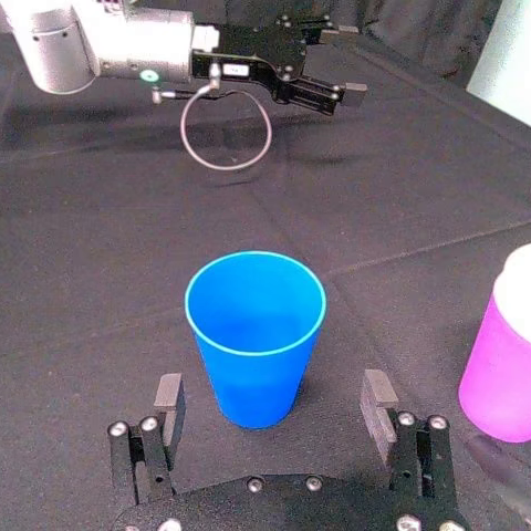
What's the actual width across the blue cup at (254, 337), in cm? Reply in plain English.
The real-world width of the blue cup at (254, 337) is close to 5.8 cm.
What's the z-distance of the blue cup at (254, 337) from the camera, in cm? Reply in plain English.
Measured from the camera, the blue cup at (254, 337) is 25.4 cm away.
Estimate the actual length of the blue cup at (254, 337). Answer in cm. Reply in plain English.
Judging from the image, the blue cup at (254, 337) is about 8.8 cm long.
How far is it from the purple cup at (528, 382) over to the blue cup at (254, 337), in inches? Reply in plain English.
The vector from the purple cup at (528, 382) to the blue cup at (254, 337) has a length of 5.3 in.
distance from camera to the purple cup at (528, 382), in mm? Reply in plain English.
In this image, the depth of the purple cup at (528, 382) is roughly 190 mm.
